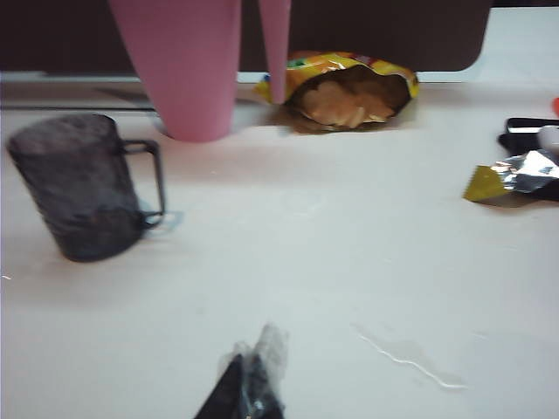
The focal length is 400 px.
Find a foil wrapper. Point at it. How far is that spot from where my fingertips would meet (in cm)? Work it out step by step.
Where the fingertips would meet: pixel (247, 362), depth ≈ 9.6 cm
Foil wrapper: pixel (530, 174), depth ≈ 36.2 cm
Forward = object depth - fingertip depth = 36.2 - 9.6 = 26.6 cm
Right of the fingertips ≈ 23.2 cm
Down from the fingertips ≈ -6.8 cm
Total distance = √(forward² + right² + down²) = √(26.6² + 23.2² + (-6.8)²) = 35.9 cm
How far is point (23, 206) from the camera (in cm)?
40.1
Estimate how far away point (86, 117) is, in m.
0.331
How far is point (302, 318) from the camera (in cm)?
27.4
